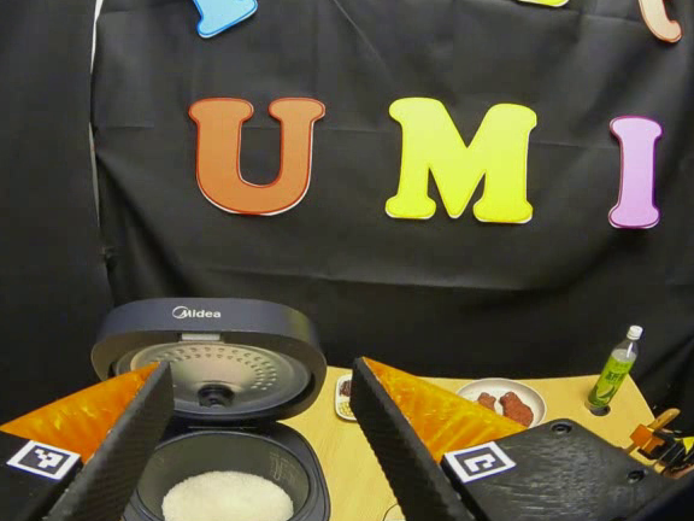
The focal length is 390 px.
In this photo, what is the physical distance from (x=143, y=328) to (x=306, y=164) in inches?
24.38

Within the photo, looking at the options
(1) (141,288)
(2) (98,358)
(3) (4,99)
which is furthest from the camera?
(1) (141,288)

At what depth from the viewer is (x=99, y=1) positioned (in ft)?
2.079

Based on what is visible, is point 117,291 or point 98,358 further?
point 117,291

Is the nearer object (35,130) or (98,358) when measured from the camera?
(98,358)

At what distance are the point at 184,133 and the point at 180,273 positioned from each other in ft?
1.275

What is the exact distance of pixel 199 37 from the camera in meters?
0.697

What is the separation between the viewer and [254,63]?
72.0 cm

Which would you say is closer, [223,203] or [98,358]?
[98,358]

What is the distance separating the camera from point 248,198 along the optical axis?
32.44 inches

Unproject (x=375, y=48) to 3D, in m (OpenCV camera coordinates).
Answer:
(0.079, -0.499, 0.700)

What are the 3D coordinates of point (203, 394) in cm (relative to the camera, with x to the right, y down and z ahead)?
(-14.6, 17.1, 37.4)

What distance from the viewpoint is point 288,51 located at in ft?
2.326

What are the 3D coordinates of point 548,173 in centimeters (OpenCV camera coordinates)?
(45.6, -19.5, 75.2)

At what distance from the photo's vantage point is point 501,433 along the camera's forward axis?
9.8 centimetres

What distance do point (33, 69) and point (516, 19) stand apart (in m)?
1.107

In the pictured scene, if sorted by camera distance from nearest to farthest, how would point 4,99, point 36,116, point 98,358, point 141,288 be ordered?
point 98,358
point 4,99
point 36,116
point 141,288

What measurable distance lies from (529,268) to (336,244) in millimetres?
443

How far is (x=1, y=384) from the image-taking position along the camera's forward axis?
60.6cm

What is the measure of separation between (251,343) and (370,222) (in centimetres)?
57.8

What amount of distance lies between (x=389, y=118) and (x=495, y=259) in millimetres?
419

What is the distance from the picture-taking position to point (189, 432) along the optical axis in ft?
1.321

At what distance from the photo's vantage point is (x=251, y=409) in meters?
0.406
